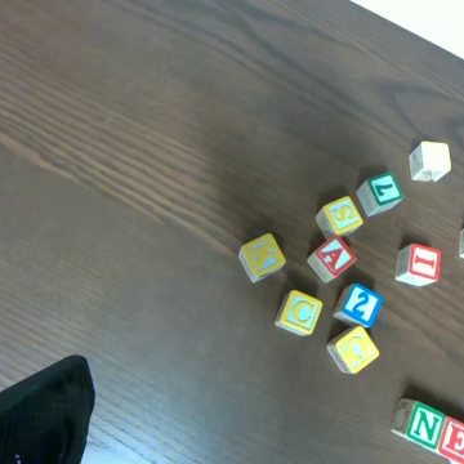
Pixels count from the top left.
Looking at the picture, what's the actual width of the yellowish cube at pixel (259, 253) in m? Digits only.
0.033
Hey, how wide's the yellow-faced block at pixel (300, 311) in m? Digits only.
0.033
